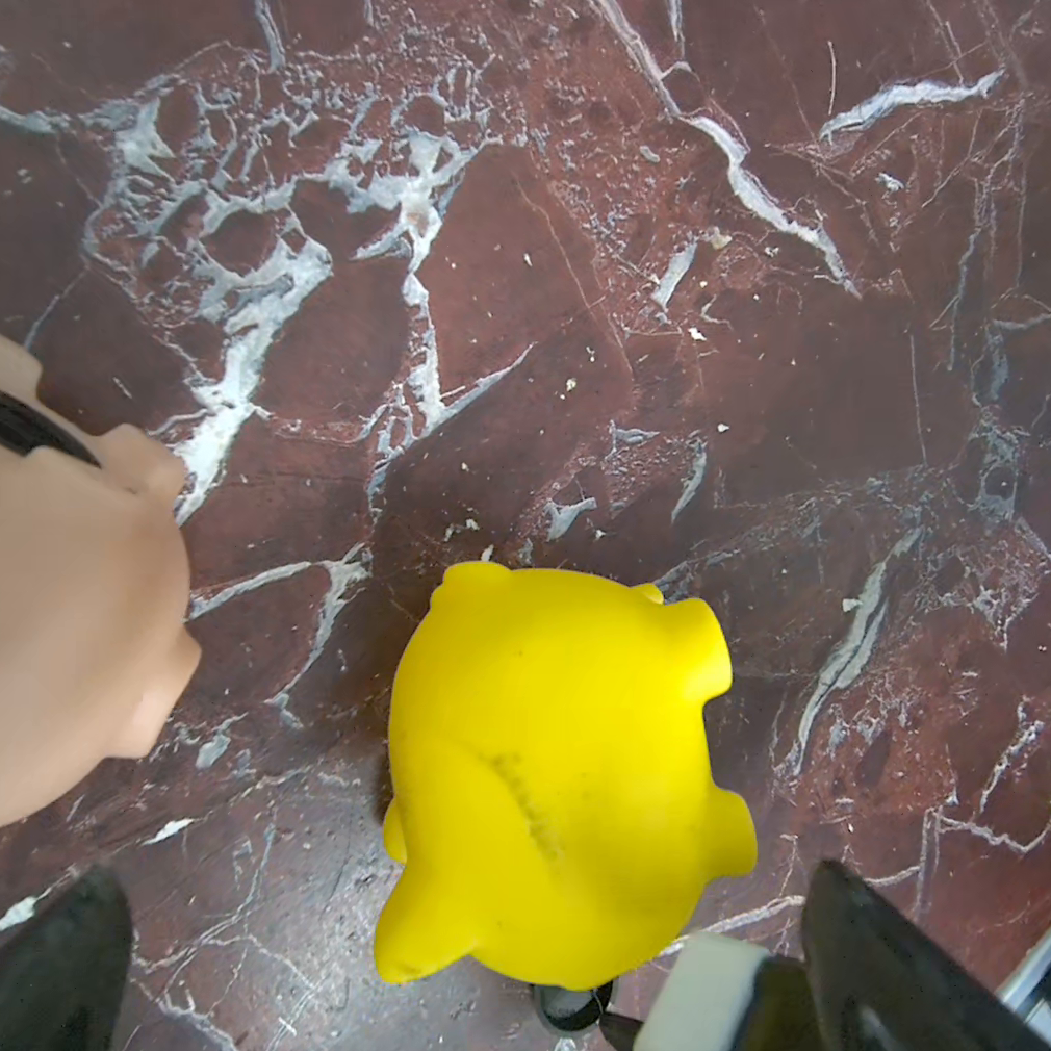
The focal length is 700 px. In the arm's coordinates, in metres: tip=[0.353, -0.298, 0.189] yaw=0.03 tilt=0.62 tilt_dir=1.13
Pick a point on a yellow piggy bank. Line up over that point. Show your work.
Yellow piggy bank: at (558, 784)
Going straight down, the gripper lands at: (321, 679)
Offset right in the picture ≈ 0.050 m
Offset up in the picture ≈ -0.011 m
Picture right, in the arm's axes = (cos(yaw), sin(yaw)) = (cos(0.03), sin(0.03)) = (1.000, 0.030)
Picture up, in the arm's axes = (-sin(yaw), cos(yaw)) = (-0.030, 1.000)
Move = offset right × picture right + offset up × picture up = 0.050 × (1.000, 0.030) + (-0.011) × (-0.030, 1.000) = (0.050, -0.009) m
Target = tip + move = (0.353, -0.298) + (0.050, -0.009) = (0.403, -0.307) m
Length of the move = √(0.050² + (-0.009)²) = 0.051 m
Lined up before the move (within 0.02 m)? 0.051 ≥ 0.02, so no
